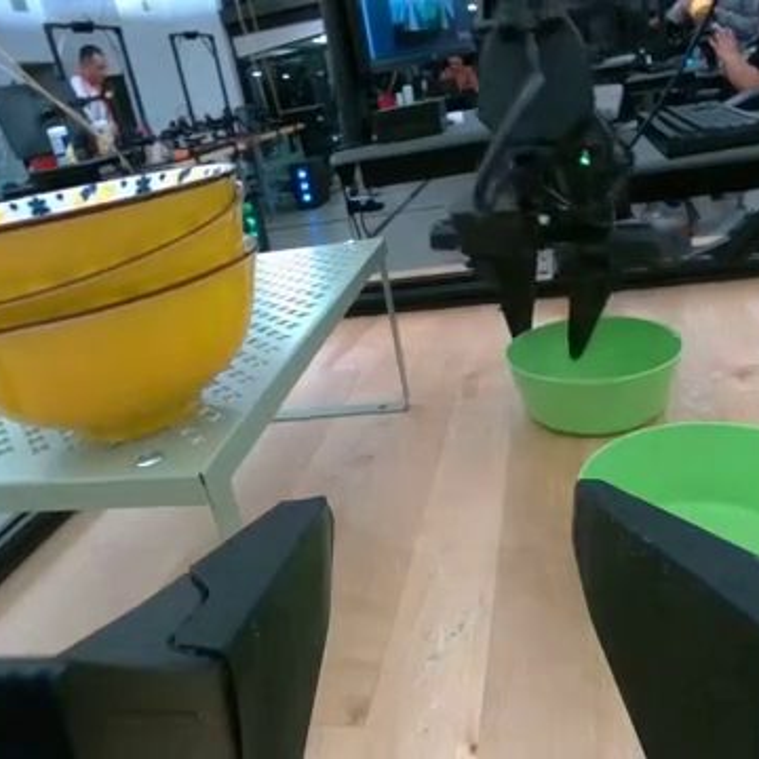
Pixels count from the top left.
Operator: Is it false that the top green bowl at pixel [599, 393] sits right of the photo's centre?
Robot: no
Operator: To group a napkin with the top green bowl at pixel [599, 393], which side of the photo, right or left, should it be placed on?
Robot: right
